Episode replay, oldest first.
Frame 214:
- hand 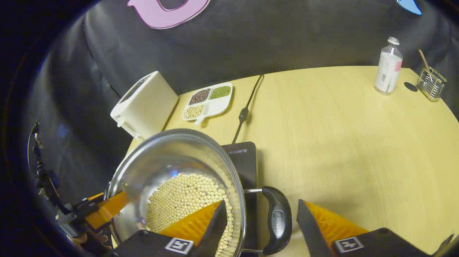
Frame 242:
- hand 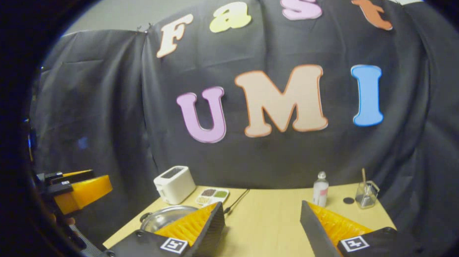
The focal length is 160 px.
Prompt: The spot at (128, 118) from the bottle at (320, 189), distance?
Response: I get 1.122 m.

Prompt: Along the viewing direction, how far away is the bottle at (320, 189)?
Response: It's 0.493 m away.

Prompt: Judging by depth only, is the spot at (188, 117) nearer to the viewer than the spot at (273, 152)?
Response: no

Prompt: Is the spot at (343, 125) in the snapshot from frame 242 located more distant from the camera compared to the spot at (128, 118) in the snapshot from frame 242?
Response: no

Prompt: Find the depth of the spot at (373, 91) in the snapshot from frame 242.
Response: It's about 0.450 m away.

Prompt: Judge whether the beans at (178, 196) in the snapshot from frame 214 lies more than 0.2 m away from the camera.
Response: yes

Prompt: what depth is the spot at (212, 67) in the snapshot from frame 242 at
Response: 0.697 m.

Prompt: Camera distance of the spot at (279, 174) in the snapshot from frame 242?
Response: Roughly 0.719 m.

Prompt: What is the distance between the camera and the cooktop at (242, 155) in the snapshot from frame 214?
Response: Approximately 0.260 m.

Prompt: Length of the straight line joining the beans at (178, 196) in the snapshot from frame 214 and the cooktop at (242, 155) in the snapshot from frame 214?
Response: About 0.141 m, straight-line.

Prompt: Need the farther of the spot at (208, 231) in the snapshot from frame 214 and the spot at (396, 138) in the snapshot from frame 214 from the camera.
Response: It would be the spot at (396, 138) in the snapshot from frame 214.

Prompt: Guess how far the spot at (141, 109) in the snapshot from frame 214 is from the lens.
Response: Close to 0.417 m.

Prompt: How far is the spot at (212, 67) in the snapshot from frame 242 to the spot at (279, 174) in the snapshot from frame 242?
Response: 0.663 m or so.

